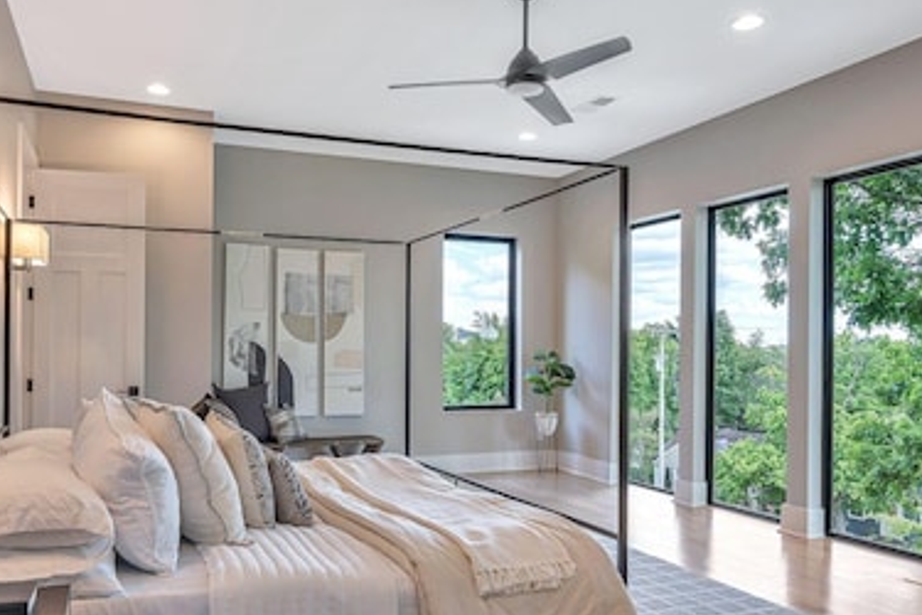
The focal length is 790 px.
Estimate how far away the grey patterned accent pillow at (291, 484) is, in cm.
289.6
